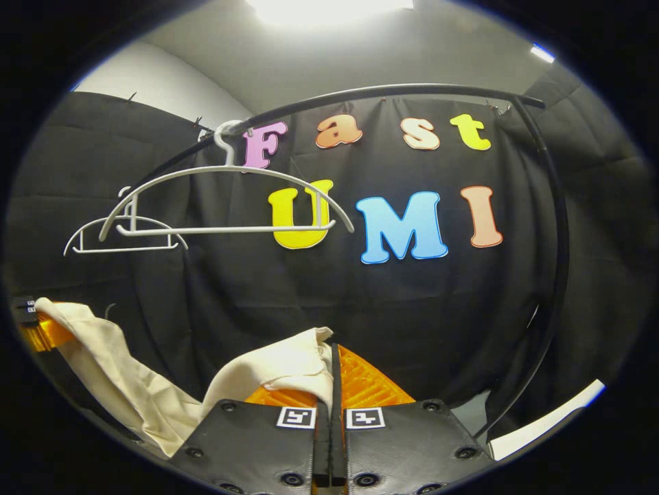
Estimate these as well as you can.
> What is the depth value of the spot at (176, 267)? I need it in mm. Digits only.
893
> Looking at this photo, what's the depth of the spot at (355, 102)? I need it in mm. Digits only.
930
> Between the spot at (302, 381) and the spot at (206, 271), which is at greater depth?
spot at (206, 271)
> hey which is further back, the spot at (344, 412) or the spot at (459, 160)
spot at (459, 160)
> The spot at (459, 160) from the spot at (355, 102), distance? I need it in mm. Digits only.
641
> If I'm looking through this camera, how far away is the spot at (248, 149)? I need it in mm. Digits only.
1009
